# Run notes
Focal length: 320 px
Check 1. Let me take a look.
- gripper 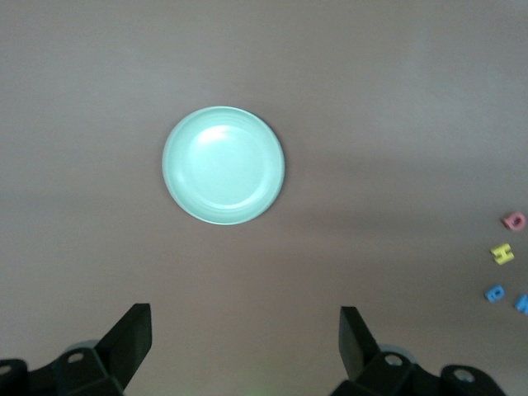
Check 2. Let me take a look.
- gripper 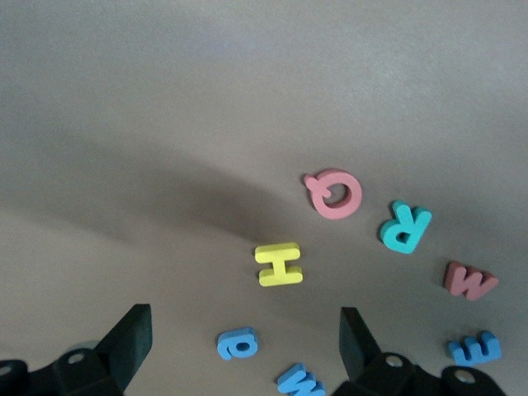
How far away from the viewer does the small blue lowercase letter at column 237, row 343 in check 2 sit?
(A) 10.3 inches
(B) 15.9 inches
A

